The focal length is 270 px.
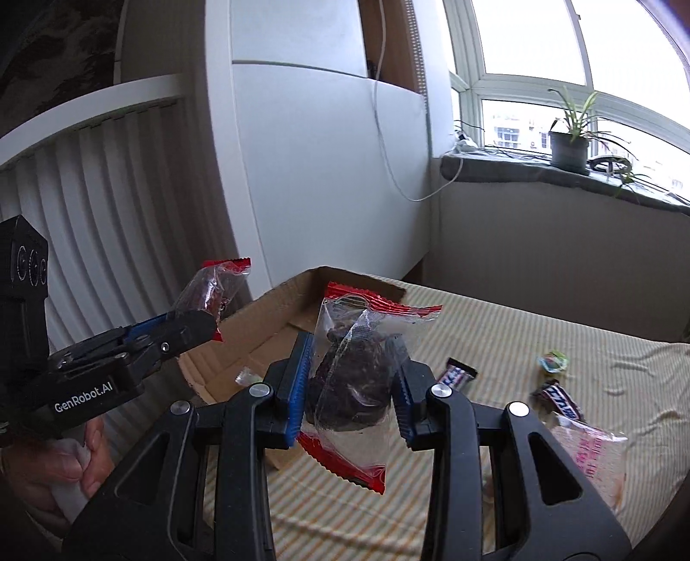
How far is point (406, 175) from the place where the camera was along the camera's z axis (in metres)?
0.63

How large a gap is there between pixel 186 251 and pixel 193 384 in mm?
231

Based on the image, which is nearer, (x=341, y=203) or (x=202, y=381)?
(x=202, y=381)

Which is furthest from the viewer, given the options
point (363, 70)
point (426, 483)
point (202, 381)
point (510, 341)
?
point (363, 70)

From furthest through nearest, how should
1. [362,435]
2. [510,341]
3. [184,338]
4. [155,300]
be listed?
1. [155,300]
2. [510,341]
3. [184,338]
4. [362,435]

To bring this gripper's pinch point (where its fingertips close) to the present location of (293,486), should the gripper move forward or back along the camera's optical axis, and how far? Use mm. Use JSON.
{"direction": "forward", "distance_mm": 43}

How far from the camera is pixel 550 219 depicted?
556 millimetres

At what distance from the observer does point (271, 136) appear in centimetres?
30.7

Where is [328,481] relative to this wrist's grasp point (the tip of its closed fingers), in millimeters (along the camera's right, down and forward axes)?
(-16, 142, 47)

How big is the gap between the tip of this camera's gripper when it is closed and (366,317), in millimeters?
35

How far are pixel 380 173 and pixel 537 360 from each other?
0.45m

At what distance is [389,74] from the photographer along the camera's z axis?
0.62 metres

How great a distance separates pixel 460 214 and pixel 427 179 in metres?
0.14

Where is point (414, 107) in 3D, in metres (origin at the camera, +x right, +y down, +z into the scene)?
(0.181, -0.440, 0.593)

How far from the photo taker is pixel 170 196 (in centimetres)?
32.3

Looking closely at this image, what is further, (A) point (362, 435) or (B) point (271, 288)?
(B) point (271, 288)

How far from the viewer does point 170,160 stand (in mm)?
305

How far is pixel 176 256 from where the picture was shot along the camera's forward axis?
0.35 m

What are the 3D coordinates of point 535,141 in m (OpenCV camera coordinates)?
(0.979, -0.678, 0.988)

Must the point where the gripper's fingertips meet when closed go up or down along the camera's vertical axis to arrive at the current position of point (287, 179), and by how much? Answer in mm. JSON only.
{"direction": "up", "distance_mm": 166}

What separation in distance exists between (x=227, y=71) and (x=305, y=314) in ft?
1.15

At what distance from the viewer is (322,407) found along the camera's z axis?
0.08m

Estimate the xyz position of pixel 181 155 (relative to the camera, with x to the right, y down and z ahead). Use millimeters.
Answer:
(-243, -173, 310)

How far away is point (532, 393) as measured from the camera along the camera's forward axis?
21.7 centimetres

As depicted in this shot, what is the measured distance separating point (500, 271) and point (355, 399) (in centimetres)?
78.2

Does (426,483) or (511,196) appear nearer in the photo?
(426,483)

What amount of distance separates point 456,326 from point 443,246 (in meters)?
0.53
